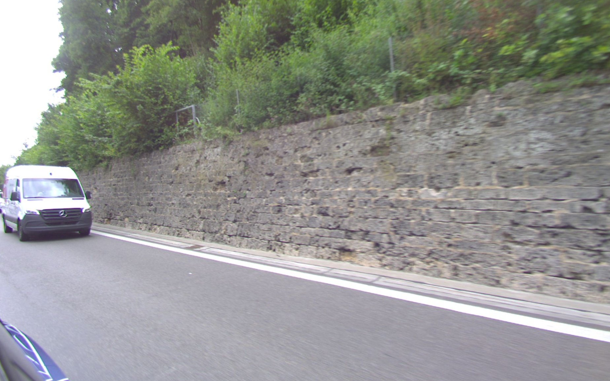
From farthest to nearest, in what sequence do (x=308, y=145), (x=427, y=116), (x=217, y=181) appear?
(x=217, y=181) > (x=308, y=145) > (x=427, y=116)

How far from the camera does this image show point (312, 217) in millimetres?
7210

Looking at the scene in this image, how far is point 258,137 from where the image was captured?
30.0 feet

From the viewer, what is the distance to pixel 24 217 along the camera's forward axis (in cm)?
1142

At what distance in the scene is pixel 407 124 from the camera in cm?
632

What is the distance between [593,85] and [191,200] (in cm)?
974

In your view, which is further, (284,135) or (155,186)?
(155,186)

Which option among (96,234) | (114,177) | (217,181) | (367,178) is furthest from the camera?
(114,177)

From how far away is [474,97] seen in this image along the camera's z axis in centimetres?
564

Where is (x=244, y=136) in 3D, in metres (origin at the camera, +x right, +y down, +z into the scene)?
(-1.78, -1.53, 9.55)

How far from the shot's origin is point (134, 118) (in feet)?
48.2

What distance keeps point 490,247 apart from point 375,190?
2.15 m

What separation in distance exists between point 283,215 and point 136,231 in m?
7.70

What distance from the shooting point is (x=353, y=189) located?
21.9 feet

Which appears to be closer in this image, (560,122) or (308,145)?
(560,122)

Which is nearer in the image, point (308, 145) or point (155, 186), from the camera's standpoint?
point (308, 145)

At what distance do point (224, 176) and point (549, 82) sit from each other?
772 cm

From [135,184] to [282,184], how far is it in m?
8.80

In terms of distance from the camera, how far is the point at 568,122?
4755 mm

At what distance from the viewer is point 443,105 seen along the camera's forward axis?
5893mm

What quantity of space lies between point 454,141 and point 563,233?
81.1 inches

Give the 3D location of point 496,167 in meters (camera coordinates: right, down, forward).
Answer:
(2.95, -0.35, 5.16)

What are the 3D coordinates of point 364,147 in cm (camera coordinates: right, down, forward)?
(122, -86, 681)
